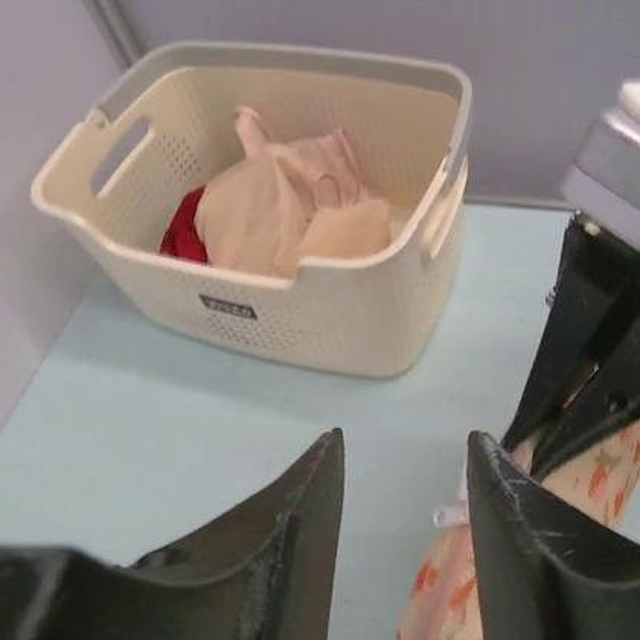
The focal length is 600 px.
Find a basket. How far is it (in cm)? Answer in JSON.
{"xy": [355, 316], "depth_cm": 51.4}
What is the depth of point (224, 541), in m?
0.08
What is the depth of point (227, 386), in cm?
63.3
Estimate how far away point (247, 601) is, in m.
0.06
